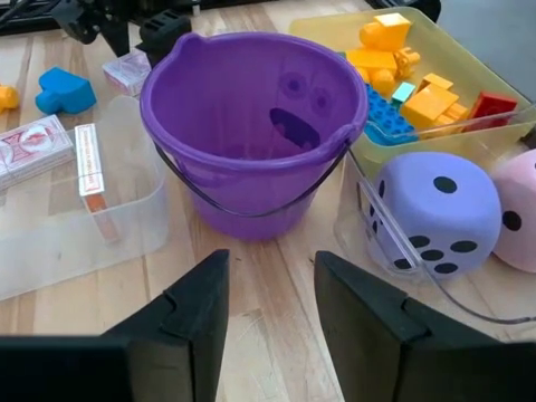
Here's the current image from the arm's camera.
As the picture shows it, must the red-and-white card pack near (19, 154) be moved right or left so that it lines up with the unmoving gripper? right
Seen from the wrist camera, is moving the purple cup near (255, 98) toward the red-and-white card pack near (19, 154) a move to the right or to the left? left
To place the red-and-white card pack near (19, 154) at the blue brick near (384, 115), which direction across the image would it travel, left or right? right
Considering only down and up in the image, which one backs the gripper off from the purple cup near (255, 98)? down
Looking at this image, if the gripper moves 14 cm forward, will the fingertips stop short of the blue brick near (384, 115)? yes
